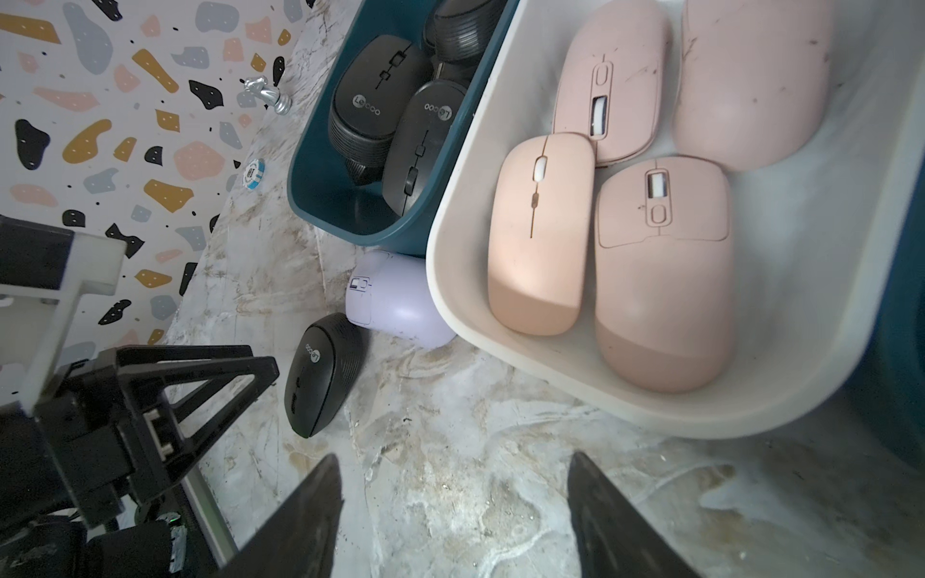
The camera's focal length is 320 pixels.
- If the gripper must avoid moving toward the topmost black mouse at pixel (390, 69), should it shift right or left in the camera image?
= right
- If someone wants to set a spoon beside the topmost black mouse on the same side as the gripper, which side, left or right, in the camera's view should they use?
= right
